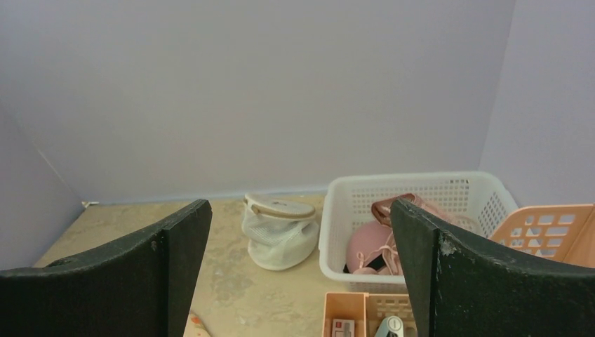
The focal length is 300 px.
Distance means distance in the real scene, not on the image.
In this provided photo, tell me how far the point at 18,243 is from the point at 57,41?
539 millimetres

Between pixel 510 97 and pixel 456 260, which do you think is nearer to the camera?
pixel 456 260

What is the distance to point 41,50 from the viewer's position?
674 millimetres

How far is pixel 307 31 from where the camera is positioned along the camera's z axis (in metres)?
0.598

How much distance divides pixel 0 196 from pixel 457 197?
1.113 m

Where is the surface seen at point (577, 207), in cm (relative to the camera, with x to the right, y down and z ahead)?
(29.3, 3.7, 31.8)

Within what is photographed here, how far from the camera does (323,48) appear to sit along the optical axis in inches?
24.18

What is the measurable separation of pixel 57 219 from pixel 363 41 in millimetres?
991

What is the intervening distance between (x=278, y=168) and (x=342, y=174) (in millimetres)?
169

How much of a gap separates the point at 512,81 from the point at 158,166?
2.856ft

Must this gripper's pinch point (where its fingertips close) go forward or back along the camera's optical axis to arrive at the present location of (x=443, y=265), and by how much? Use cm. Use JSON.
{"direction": "back", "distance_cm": 5.5}

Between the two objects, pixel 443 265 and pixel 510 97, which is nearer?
pixel 443 265

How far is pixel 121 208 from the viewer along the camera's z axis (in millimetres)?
916

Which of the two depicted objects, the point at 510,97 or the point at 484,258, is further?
the point at 510,97

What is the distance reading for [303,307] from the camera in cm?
57.0

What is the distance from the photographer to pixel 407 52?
60.3cm

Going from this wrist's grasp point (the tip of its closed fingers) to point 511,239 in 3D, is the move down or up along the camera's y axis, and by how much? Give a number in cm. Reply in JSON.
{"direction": "down", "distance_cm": 6.3}

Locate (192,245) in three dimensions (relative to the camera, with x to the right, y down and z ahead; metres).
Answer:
(-0.045, 0.030, 0.124)

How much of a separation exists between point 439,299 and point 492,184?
60.1 cm

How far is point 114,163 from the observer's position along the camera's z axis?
863 mm

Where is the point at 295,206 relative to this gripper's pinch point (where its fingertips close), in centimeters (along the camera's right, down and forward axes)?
(-1.4, 5.5, 50.2)

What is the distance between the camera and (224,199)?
868 millimetres

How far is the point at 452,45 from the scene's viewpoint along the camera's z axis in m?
0.587

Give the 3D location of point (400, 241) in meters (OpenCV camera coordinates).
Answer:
(0.044, 0.031, 0.136)

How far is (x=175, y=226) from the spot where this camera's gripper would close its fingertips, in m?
0.061

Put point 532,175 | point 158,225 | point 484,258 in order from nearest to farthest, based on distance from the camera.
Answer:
point 484,258
point 158,225
point 532,175

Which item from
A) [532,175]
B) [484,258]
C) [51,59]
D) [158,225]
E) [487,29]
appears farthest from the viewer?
[51,59]
